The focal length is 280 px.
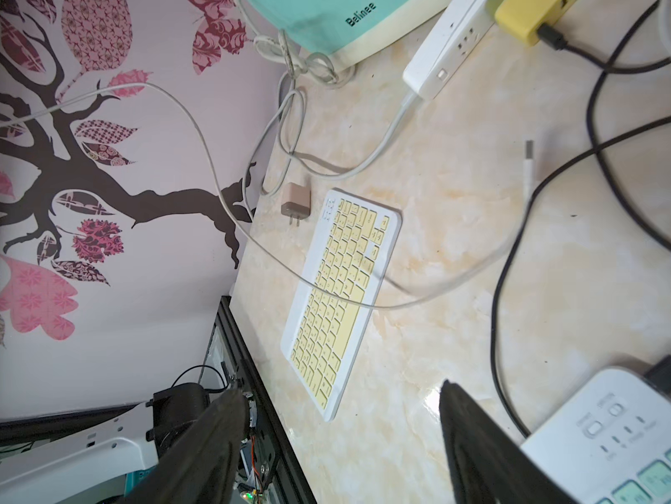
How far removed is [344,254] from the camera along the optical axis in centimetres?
36.6

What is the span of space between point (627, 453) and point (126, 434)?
0.49 metres

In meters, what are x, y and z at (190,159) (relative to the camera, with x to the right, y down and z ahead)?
(-0.309, -0.183, 0.596)

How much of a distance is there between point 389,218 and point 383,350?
0.13 m

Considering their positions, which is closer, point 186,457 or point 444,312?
point 186,457

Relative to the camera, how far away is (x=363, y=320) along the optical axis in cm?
32.1

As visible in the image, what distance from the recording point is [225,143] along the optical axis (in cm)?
62.1

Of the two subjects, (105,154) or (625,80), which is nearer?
(625,80)

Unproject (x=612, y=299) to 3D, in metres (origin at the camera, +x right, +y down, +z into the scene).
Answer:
(0.166, 0.026, 0.168)

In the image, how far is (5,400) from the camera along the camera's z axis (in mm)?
575

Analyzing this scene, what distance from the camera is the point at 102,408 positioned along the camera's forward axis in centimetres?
68.3

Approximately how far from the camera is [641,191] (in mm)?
163

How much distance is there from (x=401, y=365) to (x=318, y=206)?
0.25m

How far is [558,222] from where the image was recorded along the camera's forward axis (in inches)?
7.61

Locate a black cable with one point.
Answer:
(669,373)

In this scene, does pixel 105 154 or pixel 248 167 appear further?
pixel 248 167

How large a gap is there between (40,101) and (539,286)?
0.72m

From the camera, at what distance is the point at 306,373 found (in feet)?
1.28
